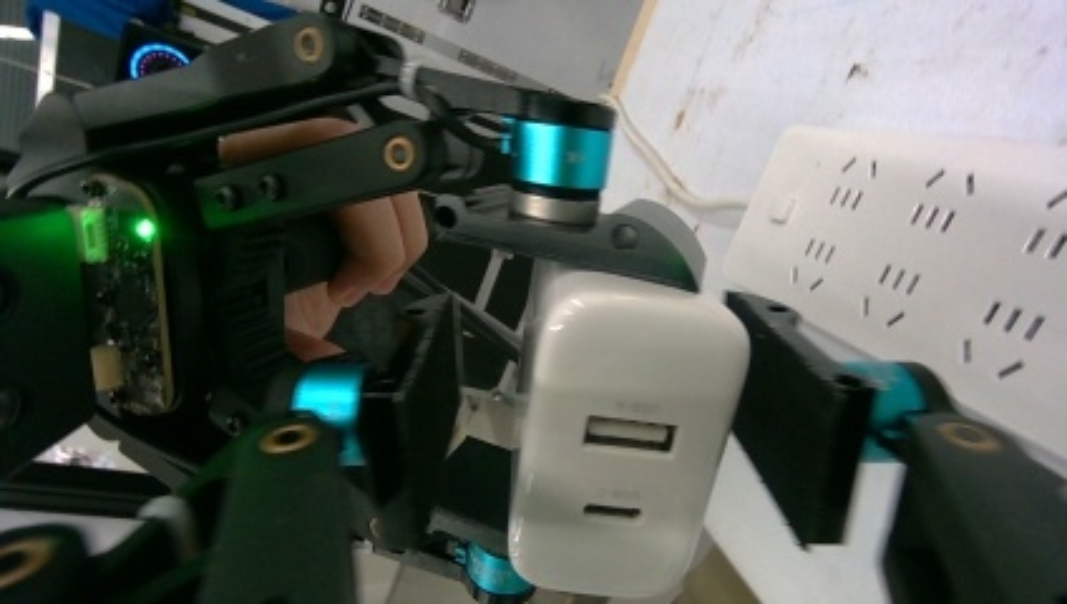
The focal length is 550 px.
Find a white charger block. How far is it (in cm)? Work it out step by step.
Position in the image: (635, 348)
Edges: (521, 422), (719, 455)
Size in pixels = √((719 - 521)² + (455 - 422)²) = 201 px
Actual size ≈ 2.3 cm
Distance = focal length · actual size / size in pixels = 550 · 2.3 / 201 = 6.3 cm
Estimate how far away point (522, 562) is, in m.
0.07
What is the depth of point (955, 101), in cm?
23.4
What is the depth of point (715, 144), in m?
0.39
